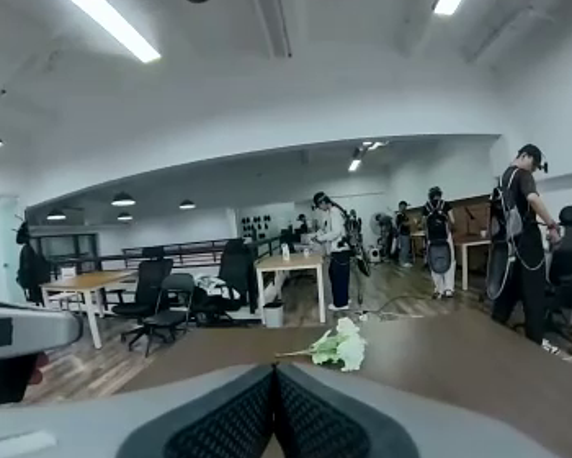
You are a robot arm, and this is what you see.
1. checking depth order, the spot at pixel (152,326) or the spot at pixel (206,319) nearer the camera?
the spot at pixel (152,326)
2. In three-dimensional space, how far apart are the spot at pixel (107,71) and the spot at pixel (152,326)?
around 12.4 ft
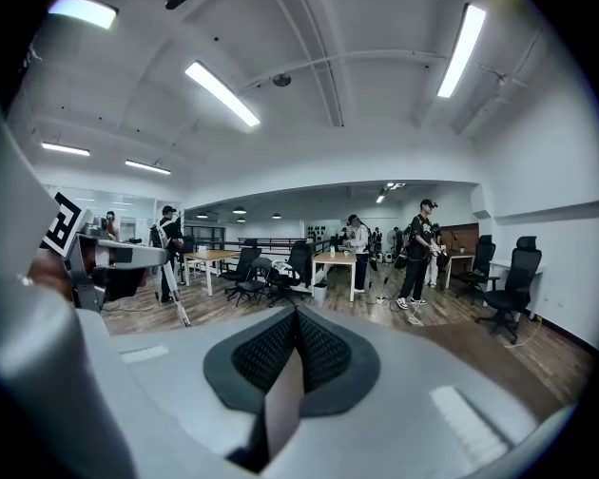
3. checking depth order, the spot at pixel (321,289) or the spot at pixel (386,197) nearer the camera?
the spot at pixel (321,289)
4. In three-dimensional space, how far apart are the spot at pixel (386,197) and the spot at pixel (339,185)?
around 10.2 ft
